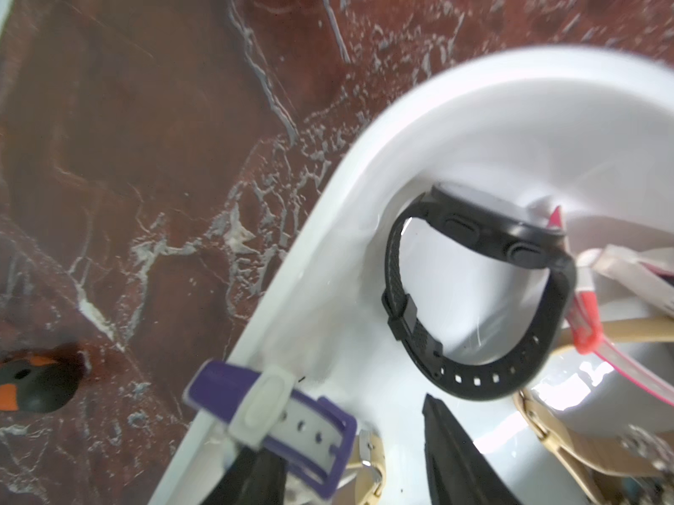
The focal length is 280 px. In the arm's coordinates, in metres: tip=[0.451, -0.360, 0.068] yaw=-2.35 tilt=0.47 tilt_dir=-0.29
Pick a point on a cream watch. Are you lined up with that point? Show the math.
Cream watch: at (595, 458)
Where the gripper would land: (358, 411)
Offset right in the image ≈ 0.087 m
Offset up in the image ≈ -0.025 m
Image right, in the arm's axes = (cos(yaw), sin(yaw)) = (cos(-2.35), sin(-2.35)) = (-0.703, -0.711)
Image up, in the arm's axes = (-sin(yaw), cos(yaw)) = (0.711, -0.703)
Move = offset right · image right + offset up · image up = 0.087 · (-0.703, -0.711) + (-0.025) · (0.711, -0.703) = (-0.079, -0.044) m
New position = tip + move = (0.451, -0.360) + (-0.079, -0.044) = (0.372, -0.404) m
Distance to move = √((-0.079)² + (-0.044)²) = 0.090 m
Lined up (within 0.02 m)? 0.090 ≥ 0.02, so no
